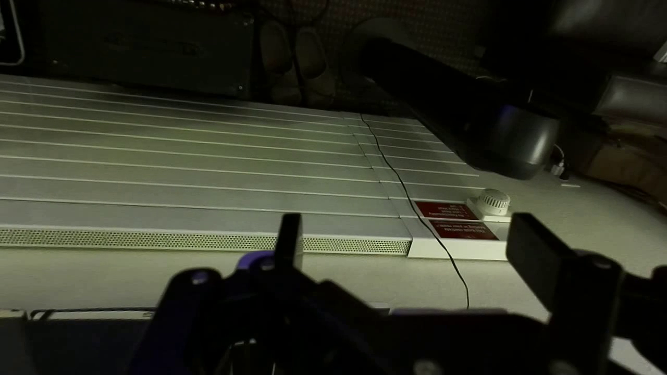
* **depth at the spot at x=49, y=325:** 16 in
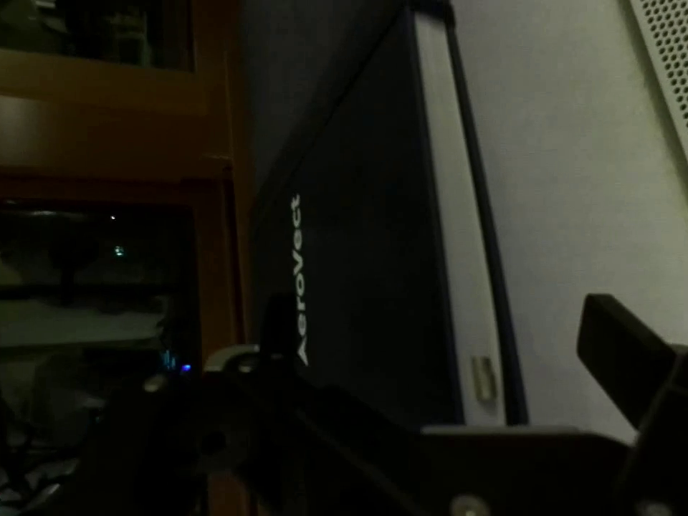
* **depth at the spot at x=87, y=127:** 12 in
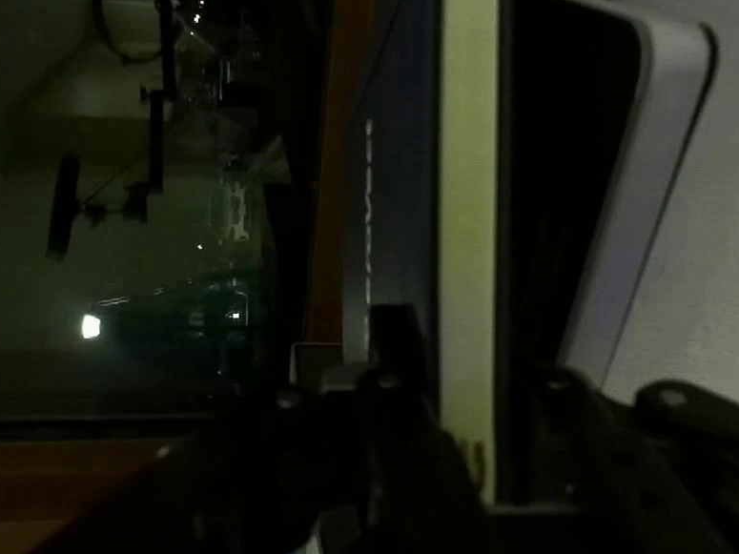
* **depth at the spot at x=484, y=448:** 5 in
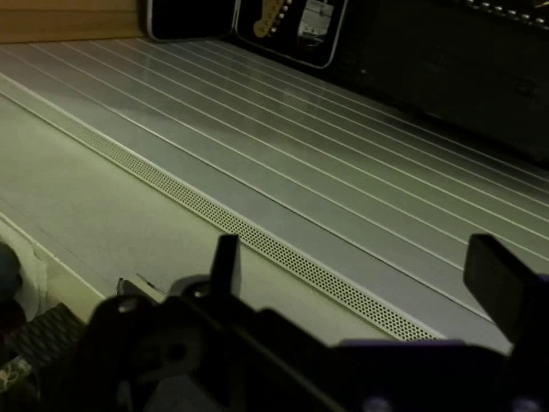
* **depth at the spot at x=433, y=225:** 26 in
